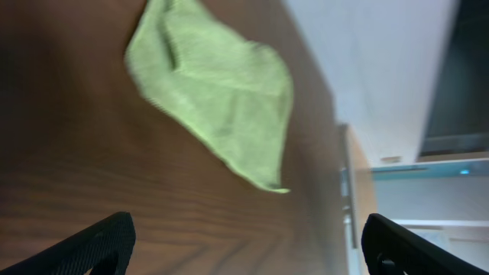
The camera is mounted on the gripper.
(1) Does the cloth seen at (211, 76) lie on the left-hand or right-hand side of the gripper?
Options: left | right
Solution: left
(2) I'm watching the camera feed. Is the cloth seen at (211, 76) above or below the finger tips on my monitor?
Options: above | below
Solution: above
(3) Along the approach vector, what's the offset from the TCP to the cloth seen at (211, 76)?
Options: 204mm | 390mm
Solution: 204mm
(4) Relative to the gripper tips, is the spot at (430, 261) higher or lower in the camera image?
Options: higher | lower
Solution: lower
